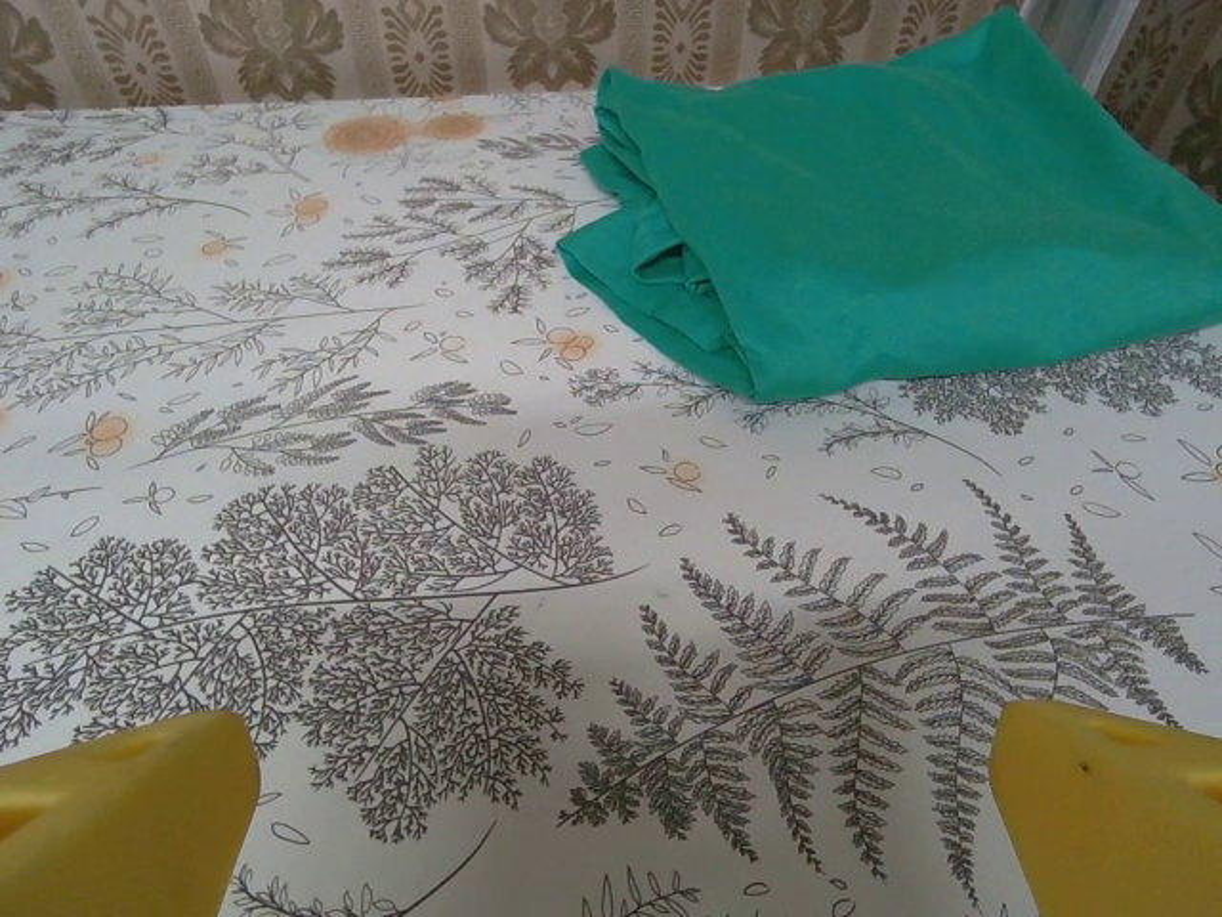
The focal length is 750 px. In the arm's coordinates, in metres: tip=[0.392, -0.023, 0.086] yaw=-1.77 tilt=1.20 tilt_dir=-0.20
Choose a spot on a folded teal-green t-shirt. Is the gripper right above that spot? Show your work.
Folded teal-green t-shirt: at (898, 211)
Spot straight below the gripper: (621, 890)
Offset right in the image ~ 0.104 m
Offset up in the image ~ 0.210 m
Image right, in the arm's axes = (cos(yaw), sin(yaw)) = (cos(-1.77), sin(-1.77)) = (-0.198, -0.980)
Image up, in the arm's axes = (-sin(yaw), cos(yaw)) = (0.980, -0.198)
Move = offset right * image right + offset up * image up = 0.104 * (-0.198, -0.980) + 0.210 * (0.980, -0.198) = (0.185, -0.143) m
Target = tip + move = (0.392, -0.023) + (0.185, -0.143) = (0.577, -0.166) m
Distance to move = sqrt(0.185**2 + (-0.143)**2) = 0.234 m
Lined up (within 0.02 m)? 0.234 >= 0.02, so no
